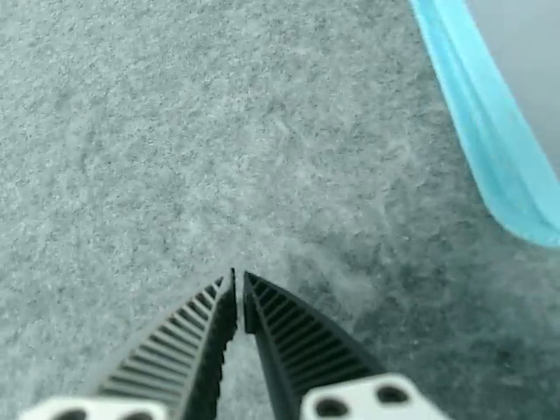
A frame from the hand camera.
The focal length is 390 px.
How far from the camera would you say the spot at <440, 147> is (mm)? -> 171 millimeters.
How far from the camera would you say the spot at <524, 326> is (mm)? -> 137 millimeters.
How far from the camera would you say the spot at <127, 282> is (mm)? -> 195 millimeters.
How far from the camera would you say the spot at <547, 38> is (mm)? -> 175 millimeters.
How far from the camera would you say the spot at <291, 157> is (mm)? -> 193 millimeters.
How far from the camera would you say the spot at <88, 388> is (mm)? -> 76 millimeters.
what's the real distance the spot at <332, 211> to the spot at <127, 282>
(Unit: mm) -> 107 millimeters.
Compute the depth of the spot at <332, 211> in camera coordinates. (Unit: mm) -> 175 millimeters.
